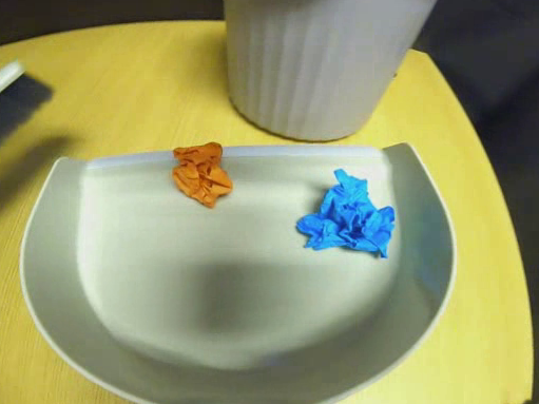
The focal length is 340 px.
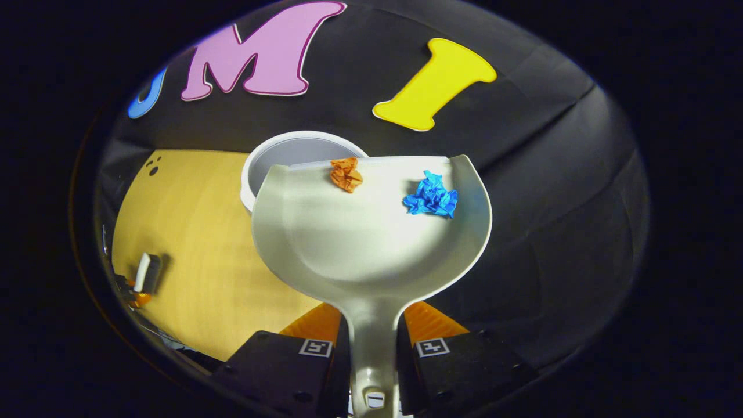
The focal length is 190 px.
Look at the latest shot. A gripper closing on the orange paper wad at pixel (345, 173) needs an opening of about twenty-nine millimetres.
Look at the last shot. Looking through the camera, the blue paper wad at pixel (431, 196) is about one hundred sixty-seven millimetres away.
